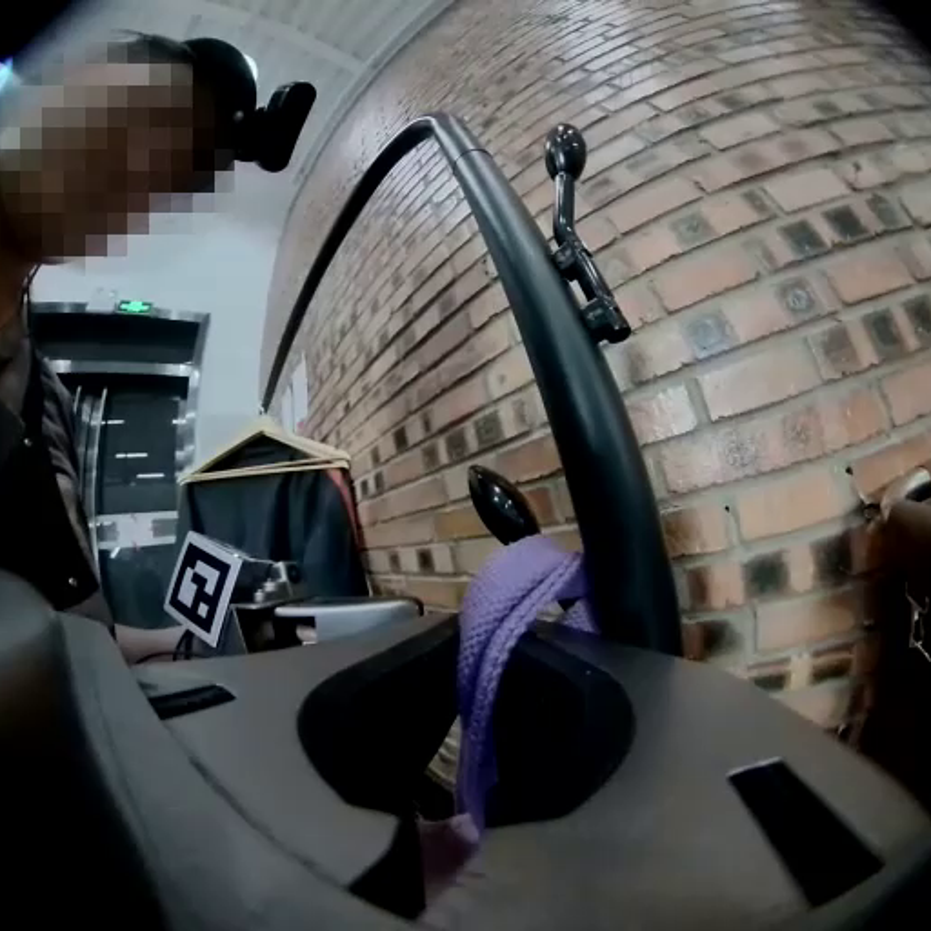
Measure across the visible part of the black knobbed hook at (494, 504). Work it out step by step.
True size ≈ 2.1 cm
Endpoints: (479, 513), (518, 491)
Apparent size = sqrt((518 - 479)^2 + (513 - 491)^2) = 45 px
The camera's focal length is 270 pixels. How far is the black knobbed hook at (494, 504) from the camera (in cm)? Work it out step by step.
Distance from the camera = focal length * true size / apparent size = 270 * 2.1 / 45 = 12.6 cm
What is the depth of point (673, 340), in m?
0.239
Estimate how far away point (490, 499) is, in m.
0.123
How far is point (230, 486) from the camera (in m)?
0.552
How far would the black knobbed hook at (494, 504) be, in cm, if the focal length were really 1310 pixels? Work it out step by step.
Distance from the camera = focal length * true size / apparent size = 1310 * 2.1 / 45 = 61.1 cm
